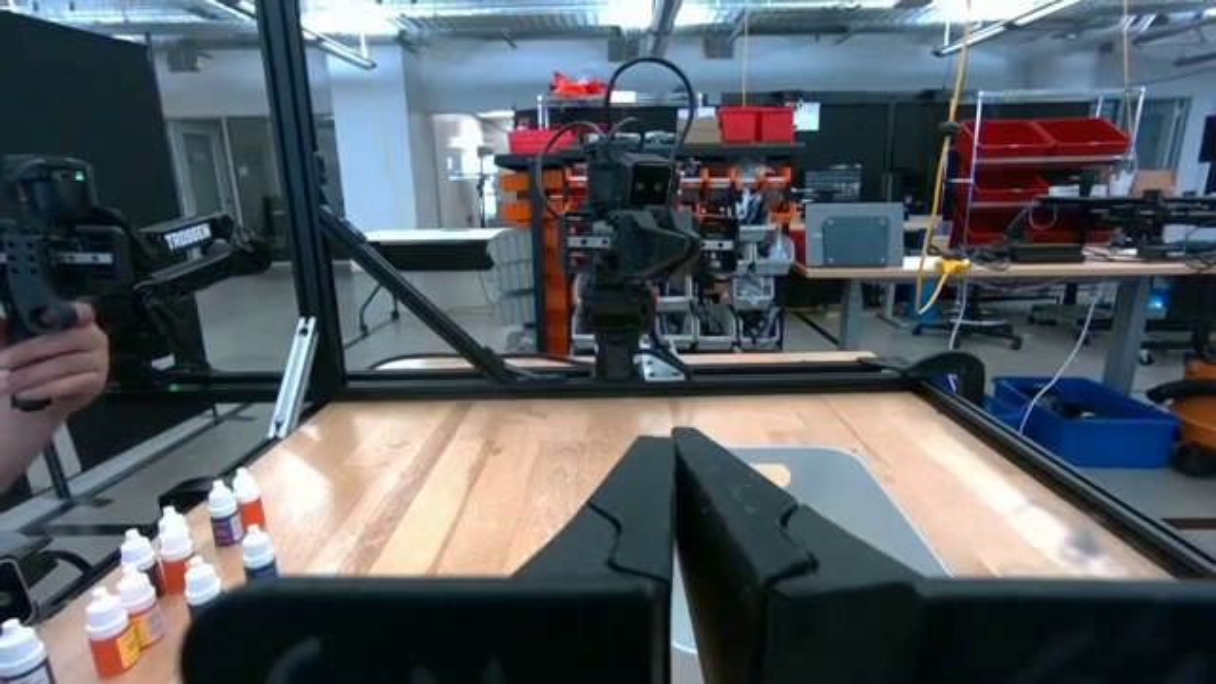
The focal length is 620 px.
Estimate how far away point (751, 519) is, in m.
0.071
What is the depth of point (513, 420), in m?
0.690
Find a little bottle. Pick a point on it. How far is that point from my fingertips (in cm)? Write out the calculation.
Where the fingertips would meet: pixel (670, 451), depth ~ 10.9 cm
Little bottle: pixel (137, 595), depth ~ 34.7 cm
Forward = object depth - fingertip depth = 34.7 - 10.9 = 23.8 cm
Right of the fingertips ~ -28.0 cm
Down from the fingertips ~ 12.3 cm
Distance = sqrt(forward**2 + right**2 + down**2) = sqrt(23.8**2 + (-28.0)**2 + 12.3**2) = 38.8 cm
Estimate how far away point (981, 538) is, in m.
0.444
